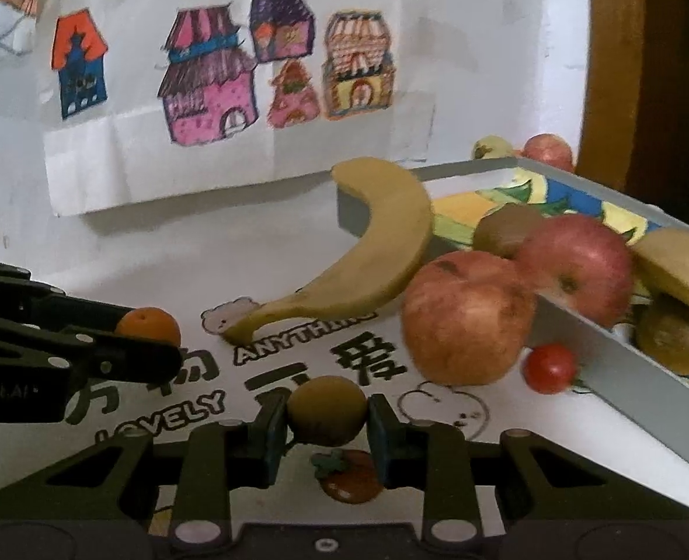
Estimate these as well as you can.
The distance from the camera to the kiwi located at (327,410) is 0.127 meters.
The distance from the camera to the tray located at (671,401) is 0.147 meters.
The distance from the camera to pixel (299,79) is 0.335 meters.
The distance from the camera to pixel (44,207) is 0.272 meters.
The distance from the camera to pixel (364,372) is 0.211 meters.
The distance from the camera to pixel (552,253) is 0.205 meters.
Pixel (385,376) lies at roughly 0.208 meters from the camera.
